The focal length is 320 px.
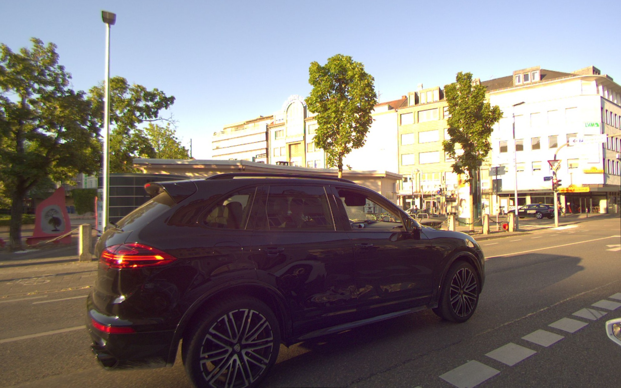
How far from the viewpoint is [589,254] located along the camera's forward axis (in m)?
8.63

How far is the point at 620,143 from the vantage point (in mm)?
45118

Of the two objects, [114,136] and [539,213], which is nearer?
[114,136]

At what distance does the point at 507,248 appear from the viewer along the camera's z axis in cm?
1027

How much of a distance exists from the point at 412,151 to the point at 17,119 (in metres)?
46.8

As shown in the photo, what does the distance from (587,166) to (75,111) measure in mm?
50594

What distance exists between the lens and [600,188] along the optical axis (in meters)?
40.3

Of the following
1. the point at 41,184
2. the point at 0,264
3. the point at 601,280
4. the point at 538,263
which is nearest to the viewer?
the point at 601,280

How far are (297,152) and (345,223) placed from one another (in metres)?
58.6

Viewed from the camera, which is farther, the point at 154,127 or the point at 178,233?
the point at 154,127

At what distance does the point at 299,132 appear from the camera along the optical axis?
60636 mm

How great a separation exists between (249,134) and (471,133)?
57.2m

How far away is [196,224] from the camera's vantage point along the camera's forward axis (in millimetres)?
2454

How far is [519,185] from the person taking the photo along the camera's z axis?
4241 centimetres

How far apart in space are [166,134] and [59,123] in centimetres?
2250

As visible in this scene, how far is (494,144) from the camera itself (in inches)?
1737

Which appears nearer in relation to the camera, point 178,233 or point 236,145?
point 178,233

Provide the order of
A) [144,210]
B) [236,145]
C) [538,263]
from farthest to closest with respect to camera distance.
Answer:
1. [236,145]
2. [538,263]
3. [144,210]

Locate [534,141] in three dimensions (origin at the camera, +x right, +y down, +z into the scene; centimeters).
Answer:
(3270, -773, 4692)

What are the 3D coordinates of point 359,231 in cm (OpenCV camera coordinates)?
(48, 35, 324)

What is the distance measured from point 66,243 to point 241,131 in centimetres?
5899

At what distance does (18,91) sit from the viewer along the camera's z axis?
12.8 metres

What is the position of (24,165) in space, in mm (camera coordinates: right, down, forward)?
(-10610, -1096, 11697)
